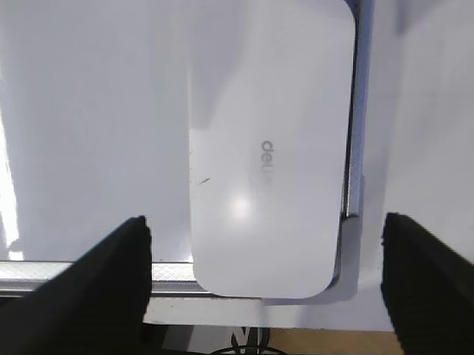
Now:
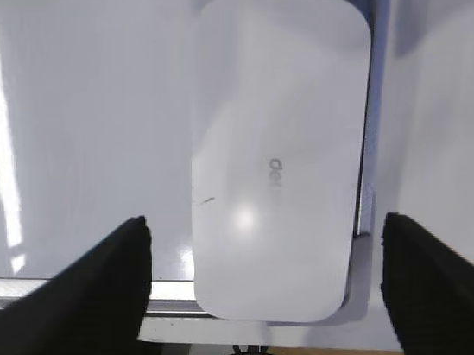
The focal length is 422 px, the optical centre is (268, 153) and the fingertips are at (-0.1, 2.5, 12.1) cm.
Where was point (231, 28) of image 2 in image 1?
[226, 16]
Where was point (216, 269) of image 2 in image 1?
[213, 250]
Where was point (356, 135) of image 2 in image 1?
[342, 119]
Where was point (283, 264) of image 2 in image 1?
[276, 244]
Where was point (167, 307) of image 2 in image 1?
[167, 287]
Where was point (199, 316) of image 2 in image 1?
[198, 296]
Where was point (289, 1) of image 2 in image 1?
out of view
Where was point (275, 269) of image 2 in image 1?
[269, 248]
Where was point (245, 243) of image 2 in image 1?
[240, 224]
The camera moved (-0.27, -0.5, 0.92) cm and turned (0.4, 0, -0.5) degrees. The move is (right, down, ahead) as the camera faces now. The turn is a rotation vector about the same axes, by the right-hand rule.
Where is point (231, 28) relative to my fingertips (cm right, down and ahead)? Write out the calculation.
In image 1: (226, 16)
Lens distortion: small
With the camera's turn undone = (226, 16) rotated by (-0.4, 0, 0.5) degrees = (227, 19)
Disparity in y = 19 - 28 = -9 px, too small to triangulate
Estimated depth ≈ 14.4 cm
Right of the camera = (x - centre x) * depth / focal length = (231 - 268) * 14.4 / 422 = -1.3 cm
Down from the camera = (y - centre y) * depth / focal length = (28 - 153) * 14.4 / 422 = -4.3 cm
From the fingertips = (right, down, depth) - fingertips = (-1.3, -4.3, 14.4) - (-0.1, 2.5, 12.1) = (-1.2, -6.8, 2.3) cm
Between the fingers? no
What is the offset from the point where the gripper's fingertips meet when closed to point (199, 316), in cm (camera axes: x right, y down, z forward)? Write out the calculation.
In image 1: (198, 296)
Lens distortion: small
With the camera's turn undone = (198, 296) rotated by (-0.4, 0, 0.5) degrees = (197, 299)
Disparity in y = 299 - 316 = -17 px
Pixels from centre = 299 - 153 = 146 px
Depth = (focal length * move down - pixels from centre * move ahead) / disparity = (422 * (-0.5) - 146 * 0.92) / (-17) = (-211 - 134.32) / (-17) = -345.32 / (-17) = 20.3 cm
Right of the camera = (x - centre x) * depth / focal length = (199 - 268) * 20.3 / 422 = -3.3 cm
Down from the camera = (y - centre y) * depth / focal length = (316 - 153) * 20.3 / 422 = 7.8 cm
From the fingertips = (right, down, depth) - fingertips = (-3.3, 7.8, 20.3) - (-0.1, 2.5, 12.1) = (-3.2, 5.3, 8.2) cm
Between the fingers? no
